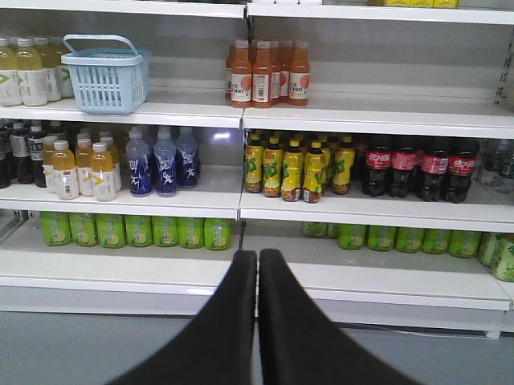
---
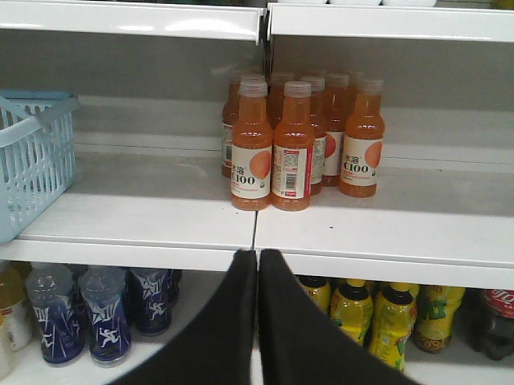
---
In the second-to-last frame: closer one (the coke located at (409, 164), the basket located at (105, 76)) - the basket
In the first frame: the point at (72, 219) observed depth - 1.43 meters
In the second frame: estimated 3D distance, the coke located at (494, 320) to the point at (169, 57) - 0.77 meters
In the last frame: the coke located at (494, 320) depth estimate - 0.72 meters
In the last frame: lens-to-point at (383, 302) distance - 0.64 meters
